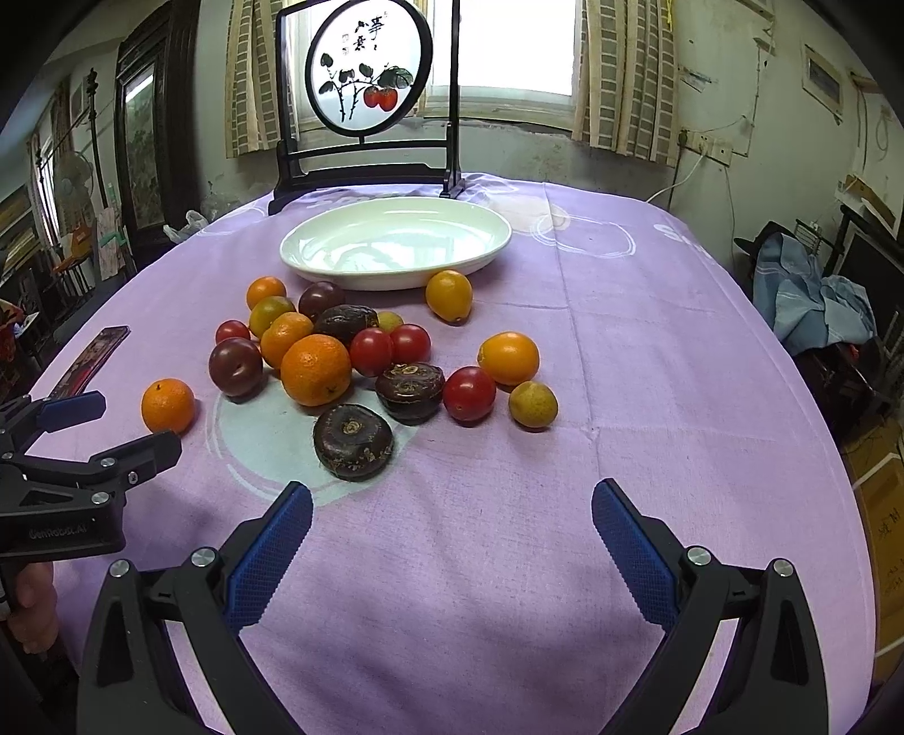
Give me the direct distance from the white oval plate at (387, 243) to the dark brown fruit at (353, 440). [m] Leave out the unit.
0.29

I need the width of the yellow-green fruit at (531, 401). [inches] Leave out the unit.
1

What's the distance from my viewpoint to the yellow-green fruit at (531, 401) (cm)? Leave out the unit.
19

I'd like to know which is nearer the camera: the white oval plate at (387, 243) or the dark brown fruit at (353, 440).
dark brown fruit

